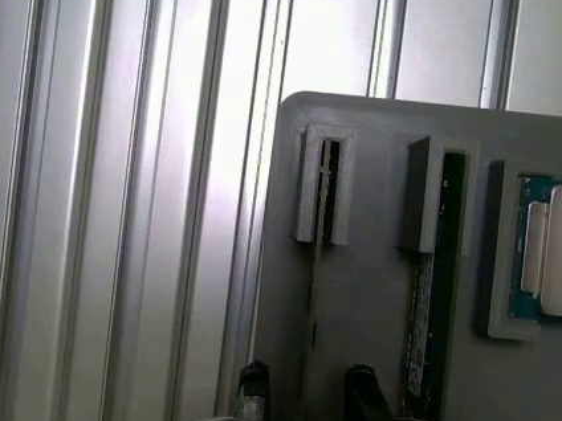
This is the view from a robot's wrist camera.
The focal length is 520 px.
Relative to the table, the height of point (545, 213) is 2.1 cm.
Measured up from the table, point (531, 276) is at 2.0 cm.
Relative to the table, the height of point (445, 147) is 3.1 cm.
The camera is 18.2 cm above the table.
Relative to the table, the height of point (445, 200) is 2.8 cm.
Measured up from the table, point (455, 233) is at 3.4 cm.
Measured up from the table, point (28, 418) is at 0.0 cm.
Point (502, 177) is 1.7 cm above the table.
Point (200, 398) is 0.0 cm above the table.
